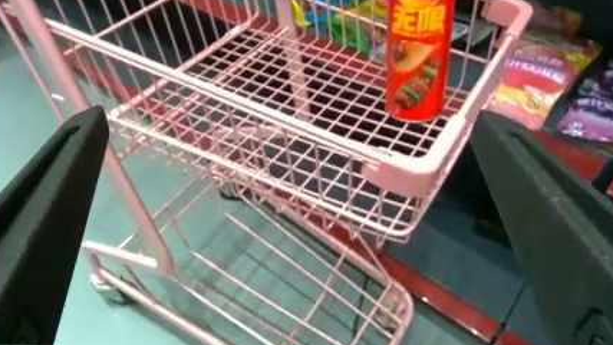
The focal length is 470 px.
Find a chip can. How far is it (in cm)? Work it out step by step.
Position in the image: (425, 16)
Endpoints: (388, 16), (453, 17)
Apparent span = √((453 − 388)² + (17 − 16)²) = 65 px
True span ≈ 6.1 cm
Depth = focal length × true span ÷ apparent span = 470 × 6.1 ÷ 65 = 44.1 cm
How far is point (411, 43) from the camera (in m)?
0.469
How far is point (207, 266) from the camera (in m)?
1.042
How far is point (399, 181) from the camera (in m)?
0.324
